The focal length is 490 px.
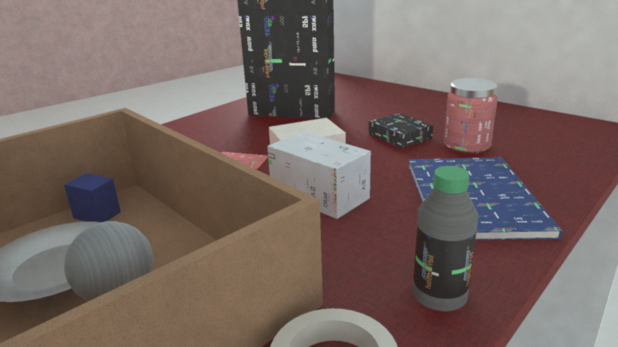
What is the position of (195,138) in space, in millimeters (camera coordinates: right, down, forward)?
(-212, -65, 915)

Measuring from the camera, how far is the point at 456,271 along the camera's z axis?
0.454m

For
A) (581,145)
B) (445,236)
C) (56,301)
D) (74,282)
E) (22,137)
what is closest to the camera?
(74,282)

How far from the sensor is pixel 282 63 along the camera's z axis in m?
0.958

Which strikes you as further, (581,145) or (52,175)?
(581,145)

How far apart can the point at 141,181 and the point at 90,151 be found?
8.2 cm

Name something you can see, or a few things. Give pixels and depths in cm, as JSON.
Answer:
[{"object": "box", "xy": [323, 171], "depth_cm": 62.1}, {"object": "jar", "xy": [470, 115], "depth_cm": 77.5}, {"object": "ball", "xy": [106, 259], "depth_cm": 36.7}, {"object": "bottle", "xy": [445, 242], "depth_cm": 44.0}]

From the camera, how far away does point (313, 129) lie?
819mm

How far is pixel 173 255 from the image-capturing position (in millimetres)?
569

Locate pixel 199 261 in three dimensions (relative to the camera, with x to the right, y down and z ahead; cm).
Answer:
(-8.1, 6.5, 36.2)

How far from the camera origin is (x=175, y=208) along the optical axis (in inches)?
25.90

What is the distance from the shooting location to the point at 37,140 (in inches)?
24.61

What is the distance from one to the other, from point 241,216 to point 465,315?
24.8cm

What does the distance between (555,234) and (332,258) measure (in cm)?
26.6

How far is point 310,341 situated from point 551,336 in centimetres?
95.4

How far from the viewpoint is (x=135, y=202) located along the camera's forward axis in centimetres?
69.1

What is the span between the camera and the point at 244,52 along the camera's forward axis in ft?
3.175

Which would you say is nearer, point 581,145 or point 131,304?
point 131,304
